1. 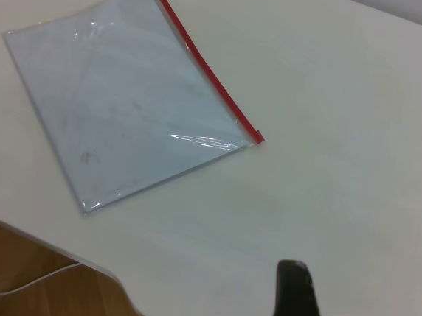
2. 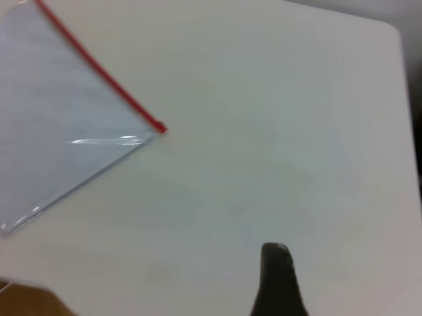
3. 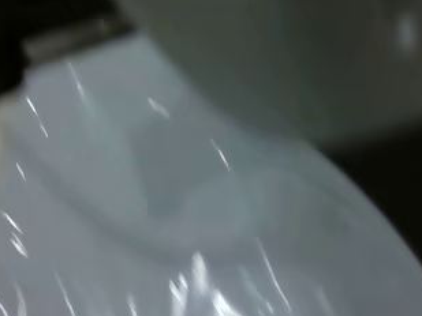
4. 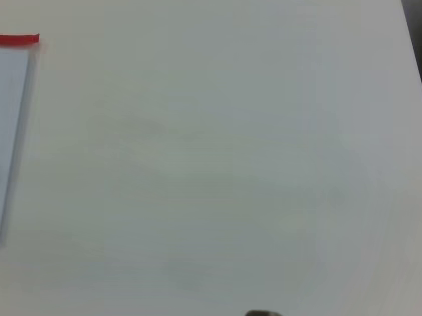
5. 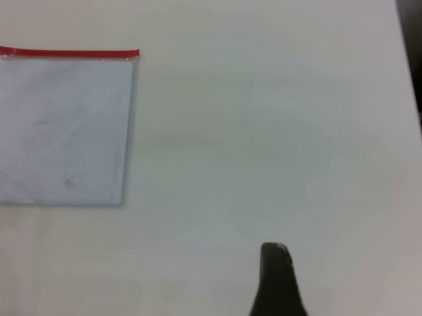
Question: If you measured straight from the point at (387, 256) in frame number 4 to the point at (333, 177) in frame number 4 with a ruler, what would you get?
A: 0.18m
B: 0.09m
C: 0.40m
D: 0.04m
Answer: B: 0.09m

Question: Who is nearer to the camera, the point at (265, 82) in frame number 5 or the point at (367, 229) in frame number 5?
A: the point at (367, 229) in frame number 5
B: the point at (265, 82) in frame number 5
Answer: A: the point at (367, 229) in frame number 5

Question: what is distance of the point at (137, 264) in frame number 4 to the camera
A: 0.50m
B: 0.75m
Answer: A: 0.50m

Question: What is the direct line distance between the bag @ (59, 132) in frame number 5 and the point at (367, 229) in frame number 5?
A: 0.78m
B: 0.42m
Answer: B: 0.42m

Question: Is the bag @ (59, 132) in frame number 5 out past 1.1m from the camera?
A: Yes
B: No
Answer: B: No

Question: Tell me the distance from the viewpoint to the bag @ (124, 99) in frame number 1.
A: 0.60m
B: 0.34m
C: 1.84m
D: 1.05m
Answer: A: 0.60m

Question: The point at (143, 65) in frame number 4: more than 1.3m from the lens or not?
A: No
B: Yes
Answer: A: No

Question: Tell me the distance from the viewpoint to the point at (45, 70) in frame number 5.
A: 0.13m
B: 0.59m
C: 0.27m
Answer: B: 0.59m

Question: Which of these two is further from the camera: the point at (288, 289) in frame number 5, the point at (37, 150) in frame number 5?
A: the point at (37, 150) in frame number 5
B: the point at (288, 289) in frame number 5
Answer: A: the point at (37, 150) in frame number 5

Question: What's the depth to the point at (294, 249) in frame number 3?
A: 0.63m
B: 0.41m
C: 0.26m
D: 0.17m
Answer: C: 0.26m

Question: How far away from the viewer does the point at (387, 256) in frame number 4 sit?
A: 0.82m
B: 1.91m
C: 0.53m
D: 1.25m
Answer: C: 0.53m

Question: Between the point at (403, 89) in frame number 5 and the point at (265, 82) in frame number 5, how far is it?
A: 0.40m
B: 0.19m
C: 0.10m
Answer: B: 0.19m

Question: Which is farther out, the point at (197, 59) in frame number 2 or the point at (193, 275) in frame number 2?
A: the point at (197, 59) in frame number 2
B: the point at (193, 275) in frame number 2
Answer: A: the point at (197, 59) in frame number 2

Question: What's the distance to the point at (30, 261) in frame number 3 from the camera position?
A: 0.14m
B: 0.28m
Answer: B: 0.28m

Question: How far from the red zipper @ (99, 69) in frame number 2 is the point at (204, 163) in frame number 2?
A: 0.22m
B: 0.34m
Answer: A: 0.22m

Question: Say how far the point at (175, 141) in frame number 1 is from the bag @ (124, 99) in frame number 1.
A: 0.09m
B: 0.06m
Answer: A: 0.09m

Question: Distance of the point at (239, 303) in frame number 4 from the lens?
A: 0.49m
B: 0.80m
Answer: A: 0.49m

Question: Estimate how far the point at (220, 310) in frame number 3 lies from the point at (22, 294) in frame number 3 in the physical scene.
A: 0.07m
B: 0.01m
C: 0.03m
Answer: A: 0.07m

